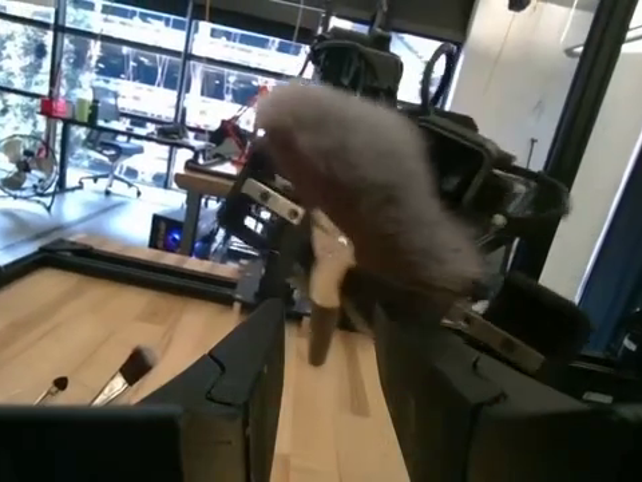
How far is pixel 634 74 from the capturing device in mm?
3527

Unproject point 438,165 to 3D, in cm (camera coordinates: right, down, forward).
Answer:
(5.8, -3.7, 22.0)

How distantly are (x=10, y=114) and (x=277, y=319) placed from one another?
4.654 meters

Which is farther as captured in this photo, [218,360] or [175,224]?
[175,224]

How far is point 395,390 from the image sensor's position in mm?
92

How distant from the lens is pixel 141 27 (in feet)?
12.524

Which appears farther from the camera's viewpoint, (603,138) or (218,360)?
(603,138)

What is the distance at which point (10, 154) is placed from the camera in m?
3.452

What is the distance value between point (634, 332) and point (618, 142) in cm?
354.8

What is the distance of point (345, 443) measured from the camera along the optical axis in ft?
1.380

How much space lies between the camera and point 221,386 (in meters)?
0.062

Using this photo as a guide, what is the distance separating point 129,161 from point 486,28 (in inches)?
131.40

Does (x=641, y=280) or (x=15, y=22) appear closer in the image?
(x=641, y=280)

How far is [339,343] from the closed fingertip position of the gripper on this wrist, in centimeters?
53.4

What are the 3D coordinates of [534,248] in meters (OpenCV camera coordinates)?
(0.311, 0.011, 0.654)

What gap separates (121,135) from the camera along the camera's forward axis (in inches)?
148.50

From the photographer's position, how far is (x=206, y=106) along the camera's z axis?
3.882 m

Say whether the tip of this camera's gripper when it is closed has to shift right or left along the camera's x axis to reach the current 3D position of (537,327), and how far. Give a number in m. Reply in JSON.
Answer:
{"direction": "right", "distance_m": 0.097}

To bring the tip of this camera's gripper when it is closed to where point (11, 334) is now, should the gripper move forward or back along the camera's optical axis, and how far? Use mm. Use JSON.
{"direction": "forward", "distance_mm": 345}

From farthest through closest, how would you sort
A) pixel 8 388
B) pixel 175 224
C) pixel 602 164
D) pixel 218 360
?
pixel 602 164 → pixel 175 224 → pixel 8 388 → pixel 218 360

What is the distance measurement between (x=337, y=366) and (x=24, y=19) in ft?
15.380

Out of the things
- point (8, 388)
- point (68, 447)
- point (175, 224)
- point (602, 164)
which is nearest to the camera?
point (68, 447)

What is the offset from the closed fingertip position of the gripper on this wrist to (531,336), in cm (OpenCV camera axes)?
(9.3, 2.4, 9.4)

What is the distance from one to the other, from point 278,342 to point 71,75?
4.639m

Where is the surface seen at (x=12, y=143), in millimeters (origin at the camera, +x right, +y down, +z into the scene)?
(-2591, -815, 3451)

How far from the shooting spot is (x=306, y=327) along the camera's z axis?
651 millimetres

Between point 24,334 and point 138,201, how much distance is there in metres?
3.850
